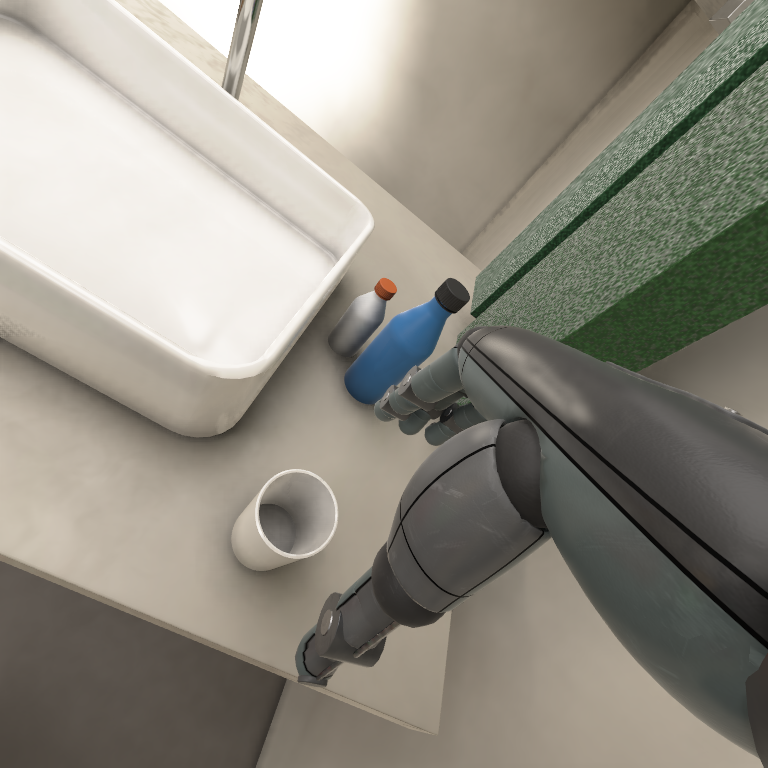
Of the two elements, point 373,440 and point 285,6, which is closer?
point 373,440

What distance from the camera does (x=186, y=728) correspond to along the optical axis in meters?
0.865

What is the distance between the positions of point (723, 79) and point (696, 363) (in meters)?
0.350

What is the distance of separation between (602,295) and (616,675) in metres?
0.417

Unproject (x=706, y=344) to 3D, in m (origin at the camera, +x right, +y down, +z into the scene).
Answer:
(0.477, -0.058, 0.528)

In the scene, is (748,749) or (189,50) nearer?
(748,749)

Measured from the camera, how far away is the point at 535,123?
178.3 centimetres

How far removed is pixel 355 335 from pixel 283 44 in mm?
2167

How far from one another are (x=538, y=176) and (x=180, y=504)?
2123mm

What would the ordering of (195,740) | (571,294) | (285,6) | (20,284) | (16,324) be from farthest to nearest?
(285,6) > (195,740) > (571,294) > (16,324) > (20,284)

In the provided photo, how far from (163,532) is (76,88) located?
2.143 ft

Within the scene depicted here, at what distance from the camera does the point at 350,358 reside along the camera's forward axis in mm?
573

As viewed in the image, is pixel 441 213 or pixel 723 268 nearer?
pixel 723 268

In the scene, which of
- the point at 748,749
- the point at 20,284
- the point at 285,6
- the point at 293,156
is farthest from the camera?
the point at 285,6

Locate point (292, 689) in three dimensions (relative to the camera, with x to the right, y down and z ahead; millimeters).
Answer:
(-246, 822, 960)

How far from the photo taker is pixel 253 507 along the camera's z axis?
0.962ft

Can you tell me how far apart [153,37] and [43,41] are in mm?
191

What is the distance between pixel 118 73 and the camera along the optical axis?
54.6 cm

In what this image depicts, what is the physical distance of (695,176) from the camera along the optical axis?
0.364m

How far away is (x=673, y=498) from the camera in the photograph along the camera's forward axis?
54 mm

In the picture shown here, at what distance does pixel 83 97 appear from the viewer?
0.522 metres

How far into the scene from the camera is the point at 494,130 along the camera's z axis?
1842 millimetres

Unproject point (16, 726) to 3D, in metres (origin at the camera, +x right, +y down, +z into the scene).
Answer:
(-0.760, 0.708, 0.737)
